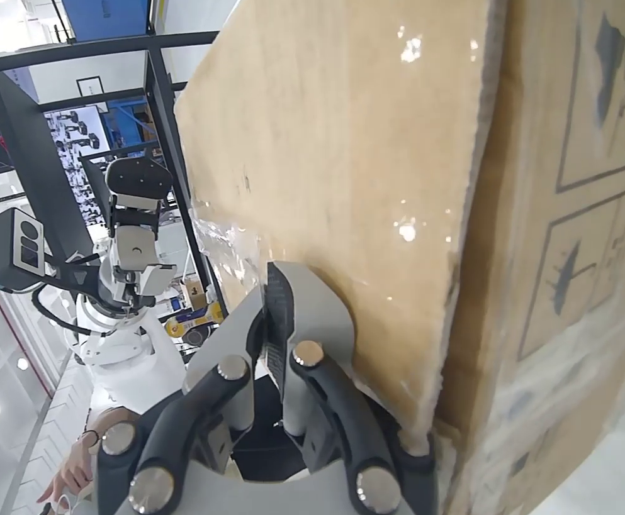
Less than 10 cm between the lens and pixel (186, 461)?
yes
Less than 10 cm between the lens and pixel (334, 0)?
yes
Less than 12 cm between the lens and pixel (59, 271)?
no
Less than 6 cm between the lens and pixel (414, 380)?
no
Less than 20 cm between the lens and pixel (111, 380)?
no
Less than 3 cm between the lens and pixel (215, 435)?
no
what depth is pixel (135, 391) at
39.6 cm
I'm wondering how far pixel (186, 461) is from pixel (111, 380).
42.3 cm
